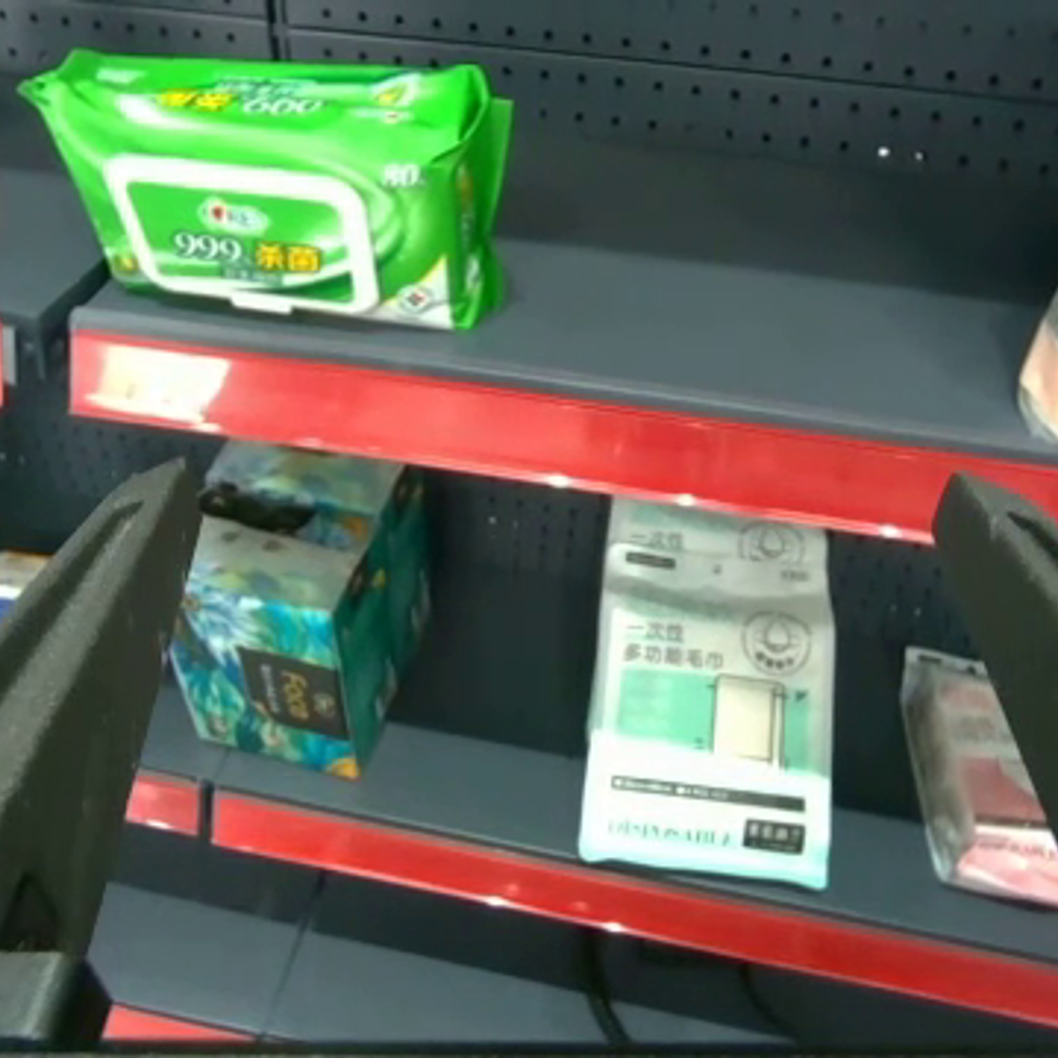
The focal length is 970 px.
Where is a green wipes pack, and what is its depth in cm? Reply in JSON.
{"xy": [268, 192], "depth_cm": 38.3}
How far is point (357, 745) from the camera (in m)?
0.67
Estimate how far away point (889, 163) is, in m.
0.58
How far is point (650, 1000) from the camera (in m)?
0.91
